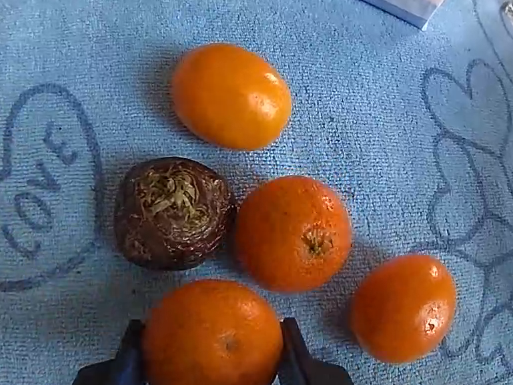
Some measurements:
gripper opening for the dark wrinkled fruit at <173, 211> - 3.9 centimetres
